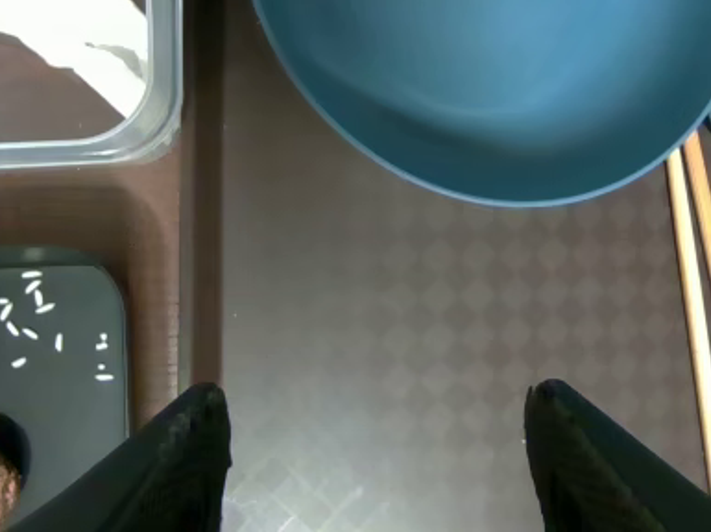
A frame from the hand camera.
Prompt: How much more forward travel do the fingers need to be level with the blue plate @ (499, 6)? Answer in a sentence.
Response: Only counting the approach direction, the blue plate @ (499, 6) is forward of the fingertip plane by 211 millimeters.

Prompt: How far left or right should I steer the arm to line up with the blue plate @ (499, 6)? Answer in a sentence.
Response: The sideways correction needed to align the end effector with the blue plate @ (499, 6) is 54 millimeters right.

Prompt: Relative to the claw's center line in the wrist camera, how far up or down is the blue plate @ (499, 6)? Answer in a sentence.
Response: In the gripper's own frame, the blue plate @ (499, 6)'s up/down displacement from the approach line is 32 millimeters up.

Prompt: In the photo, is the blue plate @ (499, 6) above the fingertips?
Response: Yes.

